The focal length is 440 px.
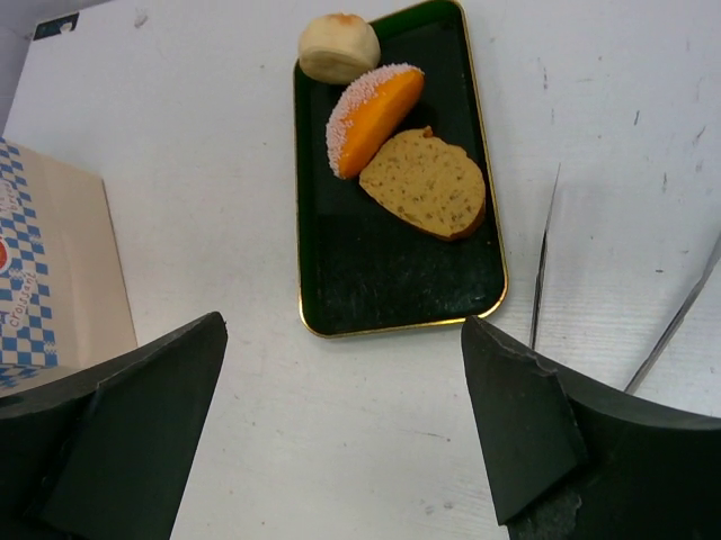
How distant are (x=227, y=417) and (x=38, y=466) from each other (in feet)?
1.28

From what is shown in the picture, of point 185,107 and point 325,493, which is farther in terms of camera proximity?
point 185,107

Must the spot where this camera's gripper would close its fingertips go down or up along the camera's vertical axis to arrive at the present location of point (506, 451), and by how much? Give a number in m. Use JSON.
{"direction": "down", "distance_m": 0.026}

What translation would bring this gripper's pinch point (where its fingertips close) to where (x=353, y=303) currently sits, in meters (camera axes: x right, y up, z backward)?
(-0.001, -0.008, -0.253)

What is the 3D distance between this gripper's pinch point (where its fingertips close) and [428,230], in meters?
0.23

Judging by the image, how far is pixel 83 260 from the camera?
0.48 m

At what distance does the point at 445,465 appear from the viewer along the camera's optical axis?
344mm

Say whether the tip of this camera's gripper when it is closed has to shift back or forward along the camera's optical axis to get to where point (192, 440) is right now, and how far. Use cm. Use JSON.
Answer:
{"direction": "back", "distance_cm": 2.6}

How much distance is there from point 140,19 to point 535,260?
2.143 ft

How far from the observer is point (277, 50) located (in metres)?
0.52

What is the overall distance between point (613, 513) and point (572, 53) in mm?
416

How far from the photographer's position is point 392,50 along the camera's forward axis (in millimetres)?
447

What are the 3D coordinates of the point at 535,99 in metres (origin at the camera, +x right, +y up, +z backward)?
(0.153, 0.155, -0.383)

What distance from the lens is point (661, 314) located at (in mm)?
311

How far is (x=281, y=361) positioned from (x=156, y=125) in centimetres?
36.9

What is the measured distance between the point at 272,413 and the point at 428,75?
13.99 inches

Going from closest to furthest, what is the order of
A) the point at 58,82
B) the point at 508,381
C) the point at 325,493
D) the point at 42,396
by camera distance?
1. the point at 42,396
2. the point at 508,381
3. the point at 325,493
4. the point at 58,82

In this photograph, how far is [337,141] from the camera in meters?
0.38

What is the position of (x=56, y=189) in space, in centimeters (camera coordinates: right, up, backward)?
(-34.4, 9.9, -49.3)

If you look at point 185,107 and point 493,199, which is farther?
point 185,107

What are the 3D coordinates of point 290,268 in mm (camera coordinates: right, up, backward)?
(-71, 8, -441)

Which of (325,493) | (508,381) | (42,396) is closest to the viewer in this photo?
(42,396)

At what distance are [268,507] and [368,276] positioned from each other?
0.23 meters

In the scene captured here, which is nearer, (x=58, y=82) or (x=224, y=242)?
(x=224, y=242)

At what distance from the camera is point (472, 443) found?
1.116ft

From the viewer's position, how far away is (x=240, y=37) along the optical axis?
54.6 cm

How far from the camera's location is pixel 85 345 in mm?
439
